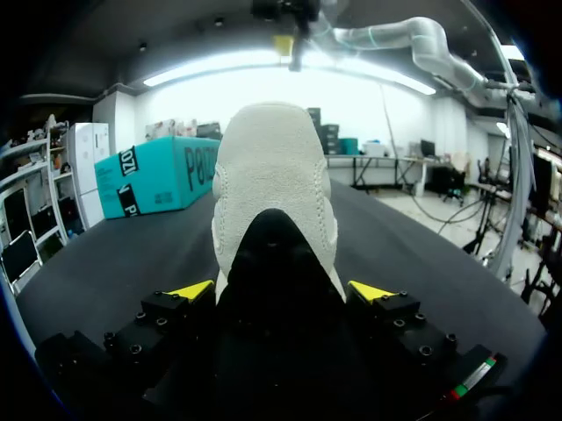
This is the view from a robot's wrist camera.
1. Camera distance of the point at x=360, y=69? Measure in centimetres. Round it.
approximately 242 centimetres
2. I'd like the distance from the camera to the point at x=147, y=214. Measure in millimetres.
approximately 347 millimetres
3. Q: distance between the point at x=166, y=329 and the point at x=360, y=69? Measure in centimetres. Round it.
approximately 393 centimetres
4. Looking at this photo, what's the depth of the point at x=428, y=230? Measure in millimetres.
approximately 196 millimetres
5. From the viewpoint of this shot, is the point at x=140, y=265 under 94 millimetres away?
nope
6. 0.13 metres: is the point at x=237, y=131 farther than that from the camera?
nope
